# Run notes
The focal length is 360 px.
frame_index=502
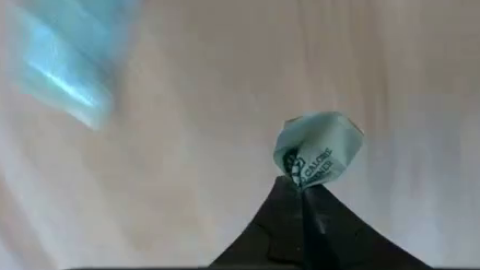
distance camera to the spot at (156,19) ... 117 millimeters
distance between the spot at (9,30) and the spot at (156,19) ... 56 millimeters
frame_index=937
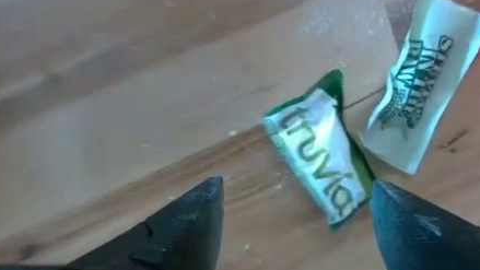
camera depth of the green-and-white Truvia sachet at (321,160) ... 119 millimeters
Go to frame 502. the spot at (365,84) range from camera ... 110 millimeters
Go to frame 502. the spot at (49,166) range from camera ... 152 millimeters
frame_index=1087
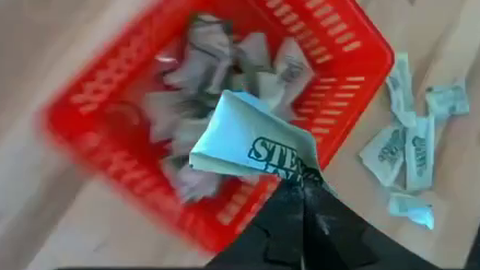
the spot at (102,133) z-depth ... 167 millimeters
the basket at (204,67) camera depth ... 199 millimeters
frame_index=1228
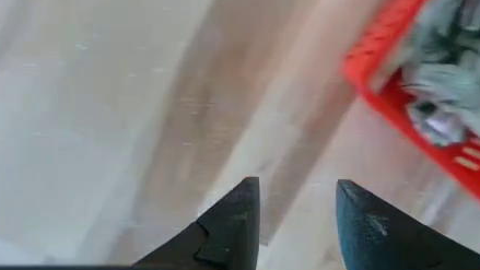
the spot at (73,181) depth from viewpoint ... 176 millimeters
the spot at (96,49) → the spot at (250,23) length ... 71 millimeters
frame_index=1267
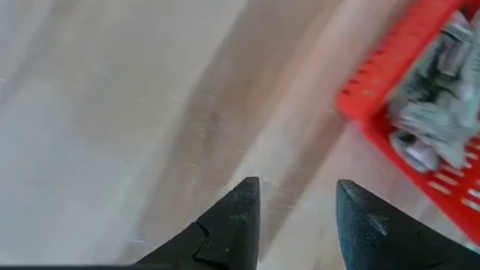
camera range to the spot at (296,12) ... 188 millimeters
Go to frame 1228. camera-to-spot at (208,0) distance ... 167 millimeters
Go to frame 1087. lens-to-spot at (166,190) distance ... 191 millimeters
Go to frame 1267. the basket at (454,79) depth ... 190 millimeters
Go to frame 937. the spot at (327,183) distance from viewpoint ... 120 millimeters
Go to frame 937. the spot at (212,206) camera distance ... 91 millimeters
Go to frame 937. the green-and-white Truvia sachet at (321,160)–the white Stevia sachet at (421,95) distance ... 44 millimeters
